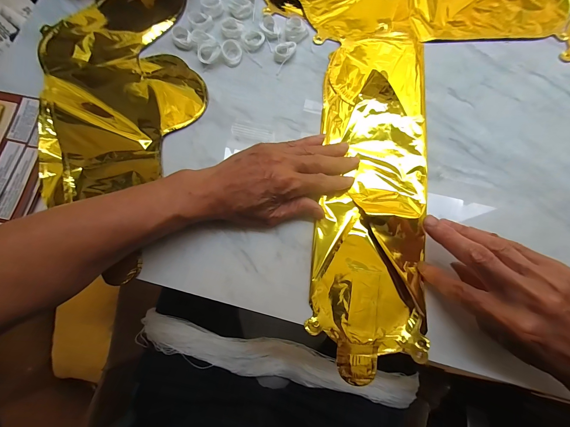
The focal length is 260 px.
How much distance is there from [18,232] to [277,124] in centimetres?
27.3

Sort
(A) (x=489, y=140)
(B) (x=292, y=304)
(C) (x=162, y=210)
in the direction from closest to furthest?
(C) (x=162, y=210) → (B) (x=292, y=304) → (A) (x=489, y=140)

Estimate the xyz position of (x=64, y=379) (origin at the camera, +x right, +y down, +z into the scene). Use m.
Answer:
(-0.639, 0.481, 0.755)

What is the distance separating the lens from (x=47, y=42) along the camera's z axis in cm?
36.8

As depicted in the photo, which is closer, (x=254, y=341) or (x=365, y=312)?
(x=365, y=312)

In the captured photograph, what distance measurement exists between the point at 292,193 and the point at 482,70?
1.020ft

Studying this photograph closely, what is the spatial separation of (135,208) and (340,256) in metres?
0.217

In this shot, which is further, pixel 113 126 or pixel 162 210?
pixel 113 126

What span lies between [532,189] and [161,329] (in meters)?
0.565

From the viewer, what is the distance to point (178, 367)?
0.413 metres

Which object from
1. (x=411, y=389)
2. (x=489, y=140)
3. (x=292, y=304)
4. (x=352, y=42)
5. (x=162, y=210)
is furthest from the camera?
(x=411, y=389)

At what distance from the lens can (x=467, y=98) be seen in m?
0.333

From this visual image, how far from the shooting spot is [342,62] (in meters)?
0.348

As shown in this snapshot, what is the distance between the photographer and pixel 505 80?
1.113 feet

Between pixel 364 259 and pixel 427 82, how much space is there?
0.802 feet

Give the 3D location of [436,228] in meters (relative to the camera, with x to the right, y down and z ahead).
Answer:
(0.146, 0.014, 0.251)

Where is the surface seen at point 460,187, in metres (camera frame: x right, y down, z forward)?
(0.209, -0.031, 0.310)

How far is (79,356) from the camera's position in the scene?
2.466ft

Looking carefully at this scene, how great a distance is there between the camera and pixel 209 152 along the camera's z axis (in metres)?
0.330

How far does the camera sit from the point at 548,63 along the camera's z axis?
0.344 meters

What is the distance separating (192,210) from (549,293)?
31.1 cm

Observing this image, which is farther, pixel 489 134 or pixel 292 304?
pixel 489 134

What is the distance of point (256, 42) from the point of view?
0.359 metres
